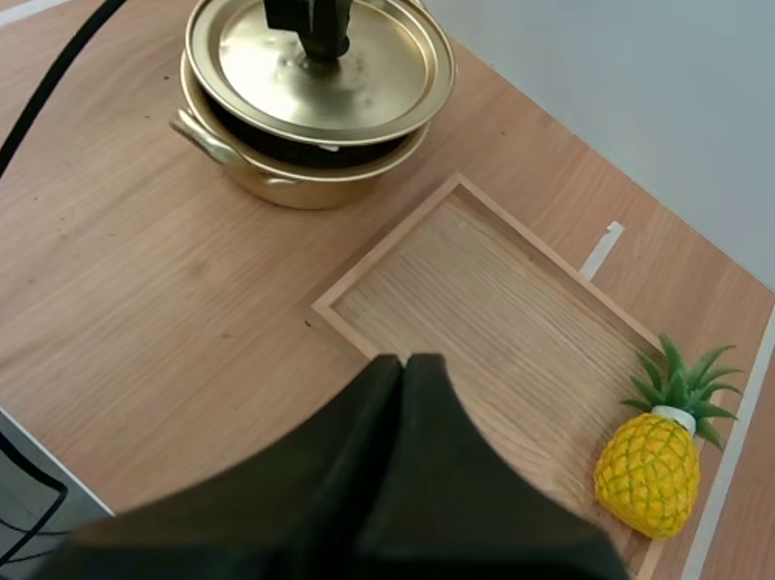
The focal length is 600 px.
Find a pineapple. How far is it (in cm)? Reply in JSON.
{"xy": [648, 463], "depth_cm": 34.9}
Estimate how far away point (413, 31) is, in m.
0.44
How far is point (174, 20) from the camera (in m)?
0.48
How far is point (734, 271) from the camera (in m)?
0.55
